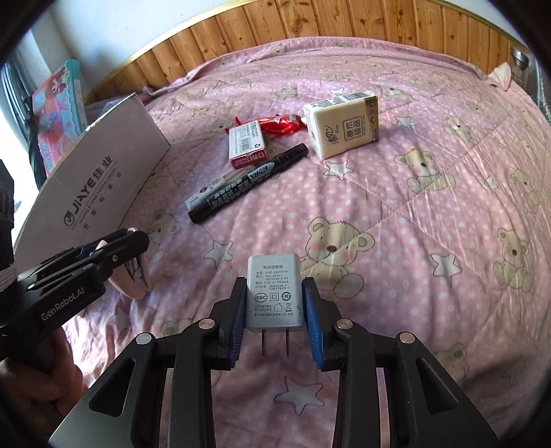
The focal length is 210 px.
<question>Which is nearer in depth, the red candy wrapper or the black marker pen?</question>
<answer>the black marker pen</answer>
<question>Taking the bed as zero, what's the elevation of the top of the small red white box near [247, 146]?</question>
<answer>about 2.4 cm</answer>
